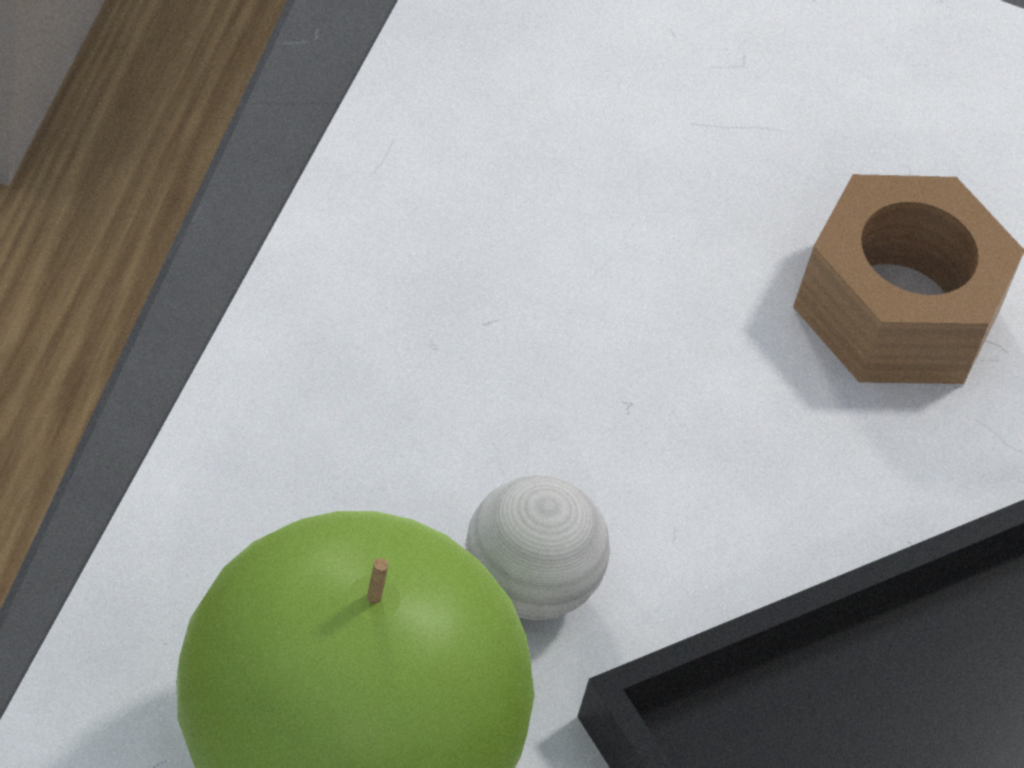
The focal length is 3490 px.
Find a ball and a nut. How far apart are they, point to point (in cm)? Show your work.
Ball: at (541, 544), depth: about 64.4 cm
Nut: at (922, 242), depth: about 72.4 cm
Gap in the image plane: about 9.9 cm
Depth gap = 72.4 - 64.4 = 8.0 cm
Total distance = sqrt(gap in the image plane^2 + depth gap^2) = sqrt(9.9^2 + 8.0^2) = 12.7 cm
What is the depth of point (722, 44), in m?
0.763
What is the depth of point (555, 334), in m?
0.707
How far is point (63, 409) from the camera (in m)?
1.825
